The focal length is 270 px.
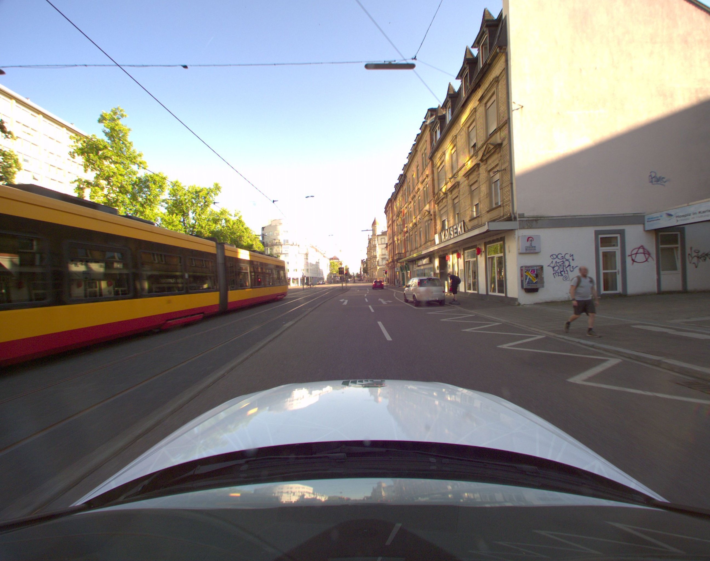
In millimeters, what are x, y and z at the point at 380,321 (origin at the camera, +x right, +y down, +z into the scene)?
(724, 1510, 9470)

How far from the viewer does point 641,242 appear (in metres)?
12.7

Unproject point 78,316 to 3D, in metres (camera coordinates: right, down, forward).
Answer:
(-5.87, 0.78, 5.53)

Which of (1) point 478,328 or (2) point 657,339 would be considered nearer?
(2) point 657,339

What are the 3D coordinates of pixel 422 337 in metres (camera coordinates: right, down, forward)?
(1.62, 1.50, 6.88)

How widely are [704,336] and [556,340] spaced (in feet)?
9.00

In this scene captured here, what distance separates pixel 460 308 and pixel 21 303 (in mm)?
13737

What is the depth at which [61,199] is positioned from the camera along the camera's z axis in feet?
18.8

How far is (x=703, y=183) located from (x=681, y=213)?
3.71m

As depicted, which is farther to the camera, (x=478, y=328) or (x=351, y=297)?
(x=351, y=297)

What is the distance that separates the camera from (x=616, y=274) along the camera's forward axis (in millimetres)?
12662

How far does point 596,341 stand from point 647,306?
6308 mm

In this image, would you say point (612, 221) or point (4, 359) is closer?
point (4, 359)

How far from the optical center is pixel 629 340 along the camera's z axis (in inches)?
227

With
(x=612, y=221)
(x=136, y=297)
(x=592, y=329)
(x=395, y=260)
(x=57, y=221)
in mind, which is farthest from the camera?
(x=395, y=260)

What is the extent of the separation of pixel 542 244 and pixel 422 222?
675 inches

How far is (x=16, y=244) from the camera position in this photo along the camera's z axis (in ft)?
20.6

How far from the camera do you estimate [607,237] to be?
13.4 metres

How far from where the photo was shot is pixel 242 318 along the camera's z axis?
1107 cm

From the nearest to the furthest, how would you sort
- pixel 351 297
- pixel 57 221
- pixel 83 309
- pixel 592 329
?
pixel 57 221 < pixel 83 309 < pixel 592 329 < pixel 351 297

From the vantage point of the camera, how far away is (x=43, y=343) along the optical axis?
193 inches

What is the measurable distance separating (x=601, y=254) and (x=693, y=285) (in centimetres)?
405

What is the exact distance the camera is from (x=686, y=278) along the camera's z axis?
1261 centimetres
